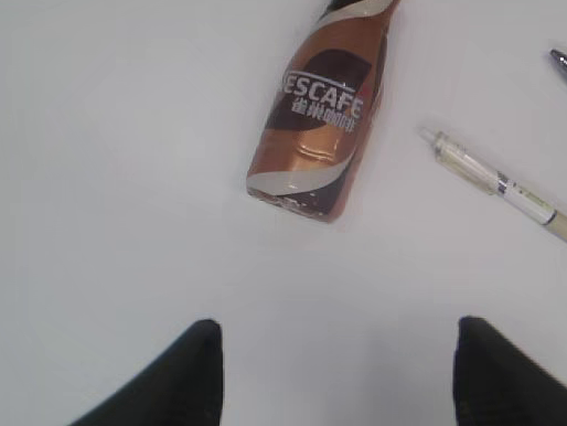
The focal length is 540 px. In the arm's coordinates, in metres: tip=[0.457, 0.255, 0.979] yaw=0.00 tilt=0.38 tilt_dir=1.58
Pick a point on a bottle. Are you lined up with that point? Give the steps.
Bottle: pixel (319, 125)
Spot straight below the gripper: (333, 266)
Offset right in the picture ≈ -0.009 m
Offset up in the picture ≈ 0.079 m
Picture right, in the arm's axes = (cos(yaw), sin(yaw)) = (cos(0.00), sin(0.00)) = (1.000, 0.000)
Picture up, in the arm's axes = (-sin(yaw), cos(yaw)) = (0.000, 1.000)
Move = offset right · picture right + offset up · picture up = -0.009 · (1.000, 0.000) + 0.079 · (0.000, 1.000) = (-0.009, 0.079) m
Target = tip + move = (0.457, 0.255) + (-0.009, 0.079) = (0.448, 0.334) m
Length of the move = √((-0.009)² + 0.079²) = 0.080 m
Lined up (within 0.02 m)? 0.080 ≥ 0.02, so no
